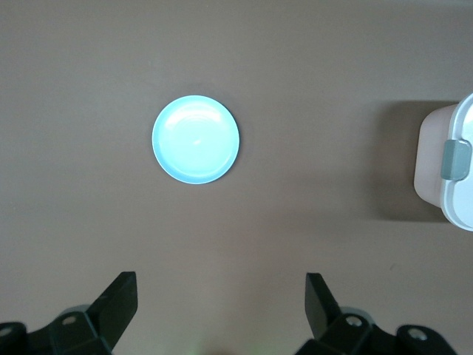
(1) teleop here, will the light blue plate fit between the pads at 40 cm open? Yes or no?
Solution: yes
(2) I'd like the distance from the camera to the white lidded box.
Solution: approx. 45.5 cm
